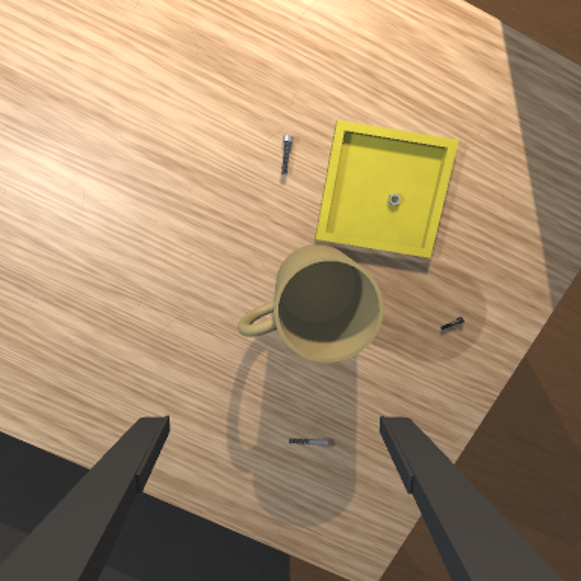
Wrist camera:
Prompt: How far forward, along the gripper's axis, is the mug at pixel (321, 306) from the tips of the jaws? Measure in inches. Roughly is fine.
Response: 11 in.

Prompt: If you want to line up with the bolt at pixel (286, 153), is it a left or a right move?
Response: Right.

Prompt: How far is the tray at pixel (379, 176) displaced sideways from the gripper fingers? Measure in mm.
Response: Right: 96 mm.

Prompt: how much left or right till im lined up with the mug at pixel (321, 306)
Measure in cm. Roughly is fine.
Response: Right: 5 cm.

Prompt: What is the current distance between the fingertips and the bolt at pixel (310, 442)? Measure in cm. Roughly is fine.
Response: 33 cm.

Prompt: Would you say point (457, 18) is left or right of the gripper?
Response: Right.

